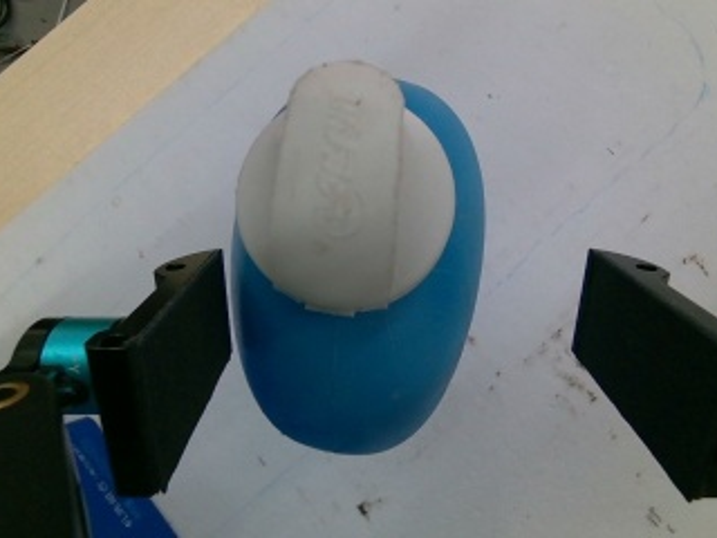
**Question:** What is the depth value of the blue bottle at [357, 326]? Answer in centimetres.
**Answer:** 8.4

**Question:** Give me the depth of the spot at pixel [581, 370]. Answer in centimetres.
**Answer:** 24.9

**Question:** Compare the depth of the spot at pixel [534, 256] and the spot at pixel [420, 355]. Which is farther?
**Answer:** spot at pixel [534, 256]

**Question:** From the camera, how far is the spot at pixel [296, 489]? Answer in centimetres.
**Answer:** 25.2

